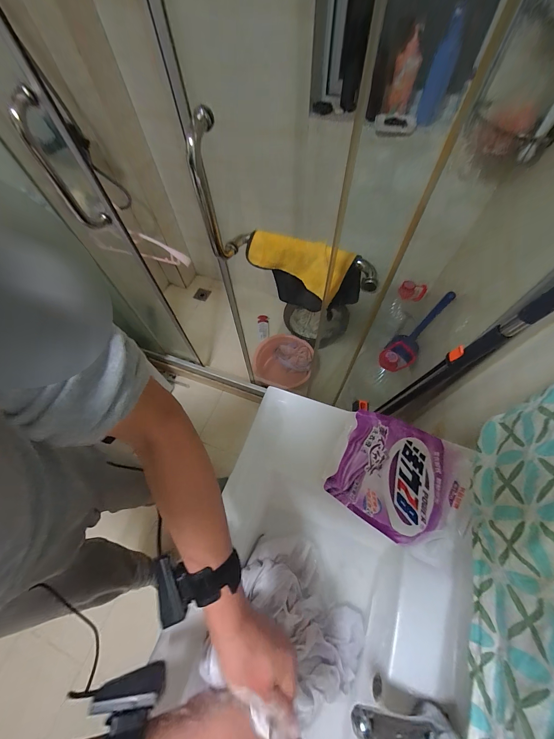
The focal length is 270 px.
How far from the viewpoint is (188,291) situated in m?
1.93

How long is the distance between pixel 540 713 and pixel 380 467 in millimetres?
338

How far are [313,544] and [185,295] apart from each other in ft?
5.88

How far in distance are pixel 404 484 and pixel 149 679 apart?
0.46 meters

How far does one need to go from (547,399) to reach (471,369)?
0.46m

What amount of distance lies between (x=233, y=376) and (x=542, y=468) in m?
1.40

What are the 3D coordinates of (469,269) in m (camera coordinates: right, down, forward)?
(0.737, -0.385, 1.027)

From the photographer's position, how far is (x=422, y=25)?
672 mm

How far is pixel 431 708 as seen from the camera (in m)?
0.38

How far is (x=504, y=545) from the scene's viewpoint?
23.4 cm

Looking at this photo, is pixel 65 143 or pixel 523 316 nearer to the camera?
pixel 523 316

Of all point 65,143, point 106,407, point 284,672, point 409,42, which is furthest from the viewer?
point 409,42

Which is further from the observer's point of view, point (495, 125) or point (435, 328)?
point (435, 328)

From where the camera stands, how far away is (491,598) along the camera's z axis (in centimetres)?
24.0

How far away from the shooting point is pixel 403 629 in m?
0.48

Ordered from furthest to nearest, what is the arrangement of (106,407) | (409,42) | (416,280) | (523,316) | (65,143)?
(416,280)
(409,42)
(65,143)
(523,316)
(106,407)

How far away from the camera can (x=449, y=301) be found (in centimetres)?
97.1

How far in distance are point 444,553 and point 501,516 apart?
0.32 meters

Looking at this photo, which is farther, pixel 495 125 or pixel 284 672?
pixel 495 125

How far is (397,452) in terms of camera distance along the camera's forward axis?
0.53 m

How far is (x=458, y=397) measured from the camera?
2.536 feet

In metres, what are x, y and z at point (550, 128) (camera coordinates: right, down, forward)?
(0.663, -0.583, 0.648)

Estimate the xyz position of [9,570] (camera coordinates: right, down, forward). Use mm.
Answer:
(-312, 234, 312)
